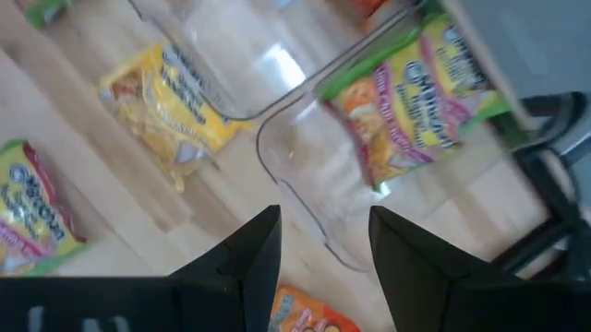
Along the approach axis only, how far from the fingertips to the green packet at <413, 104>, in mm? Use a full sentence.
Looking down the gripper's axis, the fingertips are behind the green packet at <413, 104> by 220 mm.
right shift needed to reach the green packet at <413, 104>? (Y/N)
Y.
